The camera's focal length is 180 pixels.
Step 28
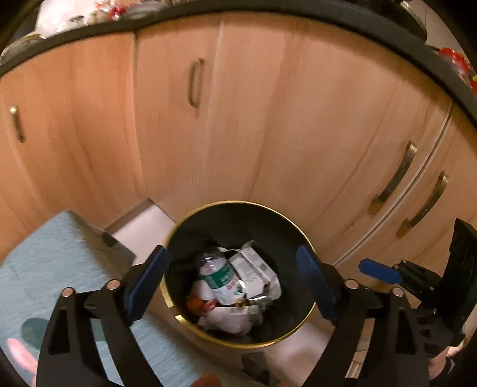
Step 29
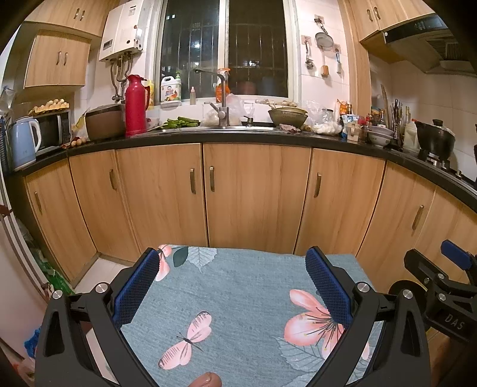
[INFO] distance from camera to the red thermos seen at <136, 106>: 805 millimeters
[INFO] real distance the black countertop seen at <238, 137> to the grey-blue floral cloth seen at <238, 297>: 523 millimeters
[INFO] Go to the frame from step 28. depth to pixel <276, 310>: 327 millimeters
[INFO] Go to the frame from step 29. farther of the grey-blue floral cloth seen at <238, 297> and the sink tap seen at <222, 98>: The sink tap
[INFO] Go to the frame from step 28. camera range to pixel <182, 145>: 438 millimeters
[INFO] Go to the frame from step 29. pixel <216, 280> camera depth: 434 millimeters
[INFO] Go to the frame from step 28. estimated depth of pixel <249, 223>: 355 millimeters
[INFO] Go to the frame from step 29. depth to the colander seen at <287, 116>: 906 millimeters
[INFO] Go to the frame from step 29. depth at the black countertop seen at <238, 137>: 642 millimeters
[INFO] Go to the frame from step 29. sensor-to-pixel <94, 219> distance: 865 millimeters
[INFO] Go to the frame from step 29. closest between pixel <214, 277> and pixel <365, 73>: Pixel <214, 277>
